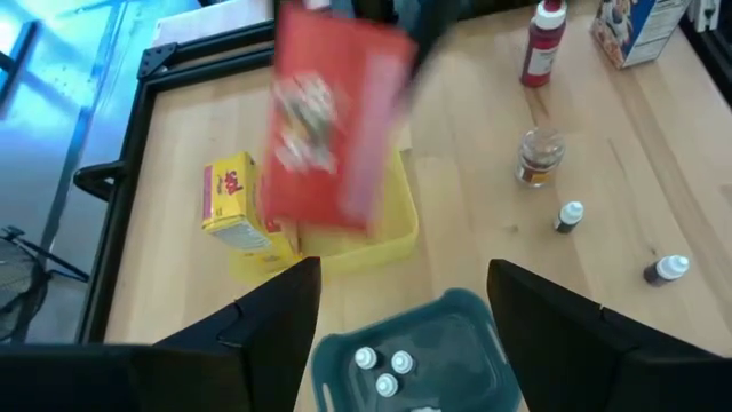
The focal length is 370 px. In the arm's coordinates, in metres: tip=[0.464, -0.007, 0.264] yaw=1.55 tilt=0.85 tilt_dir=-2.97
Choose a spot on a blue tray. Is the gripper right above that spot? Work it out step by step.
Blue tray: at (461, 381)
Where the gripper would land: (442, 361)
Offset right in the image ~ 0.015 m
Offset up in the image ~ -0.017 m
Image right, in the arm's axes = (cos(yaw), sin(yaw)) = (cos(1.55), sin(1.55)) = (0.021, 1.000)
Image up, in the arm's axes = (-sin(yaw), cos(yaw)) = (-1.000, 0.021)
Move = offset right * image right + offset up * image up = 0.015 * (0.021, 1.000) + (-0.017) * (-1.000, 0.021) = (0.017, 0.015) m
Goal = tip + move = (0.464, -0.007) + (0.017, 0.015) = (0.481, 0.008) m
Length of the move = sqrt(0.017**2 + 0.015**2) = 0.023 m
Lined up (within 0.02 m)? 0.023 >= 0.02, so no
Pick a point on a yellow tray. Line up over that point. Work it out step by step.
Yellow tray: at (364, 250)
Where the gripper would land: (442, 361)
Offset right in the image ~ -0.059 m
Offset up in the image ~ 0.089 m
Image right, in the arm's axes = (cos(yaw), sin(yaw)) = (cos(1.55), sin(1.55)) = (0.021, 1.000)
Image up, in the arm's axes = (-sin(yaw), cos(yaw)) = (-1.000, 0.021)
Move = offset right * image right + offset up * image up = -0.059 * (0.021, 1.000) + 0.089 * (-1.000, 0.021) = (-0.090, -0.057) m
Goal = tip + move = (0.464, -0.007) + (-0.090, -0.057) = (0.374, -0.064) m
Length of the move = sqrt((-0.090)**2 + (-0.057)**2) = 0.107 m
Lined up already (within 0.02 m)? 0.107 >= 0.02, so no
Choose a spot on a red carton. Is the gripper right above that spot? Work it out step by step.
Red carton: at (344, 56)
Where the gripper would land: (442, 361)
Offset right in the image ~ -0.013 m
Offset up in the image ~ 0.066 m
Image right, in the arm's axes = (cos(yaw), sin(yaw)) = (cos(1.55), sin(1.55)) = (0.021, 1.000)
Image up, in the arm's axes = (-sin(yaw), cos(yaw)) = (-1.000, 0.021)
Move = offset right * image right + offset up * image up = -0.013 * (0.021, 1.000) + 0.066 * (-1.000, 0.021) = (-0.066, -0.012) m
Goal = tip + move = (0.464, -0.007) + (-0.066, -0.012) = (0.398, -0.019) m
Length of the move = sqrt((-0.066)**2 + (-0.012)**2) = 0.067 m
Lined up (within 0.02 m)? 0.067 >= 0.02, so no
